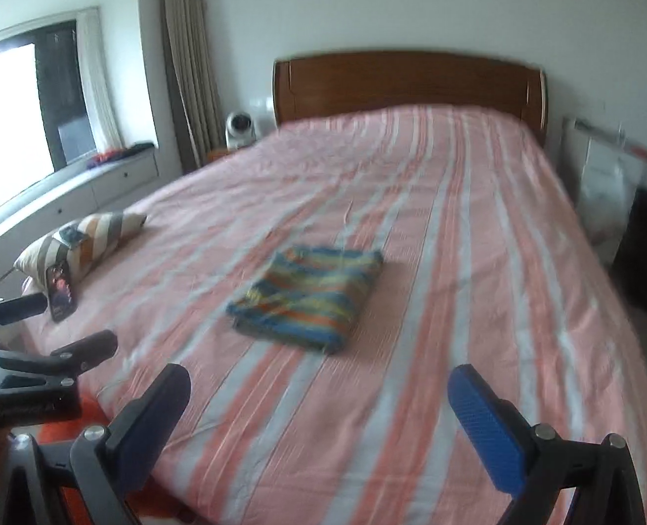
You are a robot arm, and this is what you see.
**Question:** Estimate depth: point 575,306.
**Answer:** 15.5 inches

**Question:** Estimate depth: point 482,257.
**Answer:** 21.4 inches

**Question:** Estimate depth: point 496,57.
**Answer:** 51.0 inches

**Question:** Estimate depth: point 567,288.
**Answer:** 16.9 inches

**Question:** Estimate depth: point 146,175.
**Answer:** 80.6 inches

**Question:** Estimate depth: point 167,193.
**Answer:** 41.2 inches

